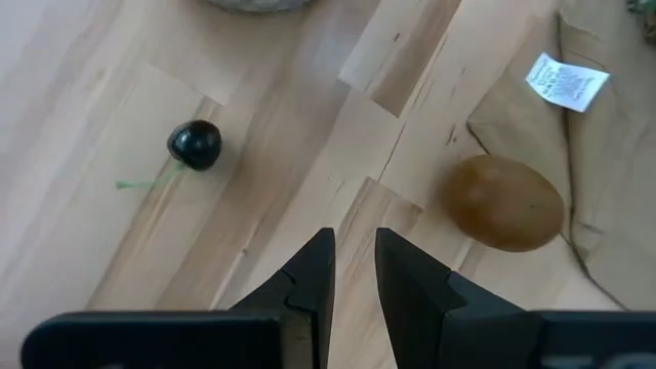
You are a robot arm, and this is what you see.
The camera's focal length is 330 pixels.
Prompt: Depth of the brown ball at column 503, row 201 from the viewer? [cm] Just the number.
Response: 18.2

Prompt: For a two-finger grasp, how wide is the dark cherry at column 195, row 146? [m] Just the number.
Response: 0.023

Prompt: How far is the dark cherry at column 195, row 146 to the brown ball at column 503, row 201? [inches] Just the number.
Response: 6.4

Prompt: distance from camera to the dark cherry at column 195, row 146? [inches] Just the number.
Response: 6.1

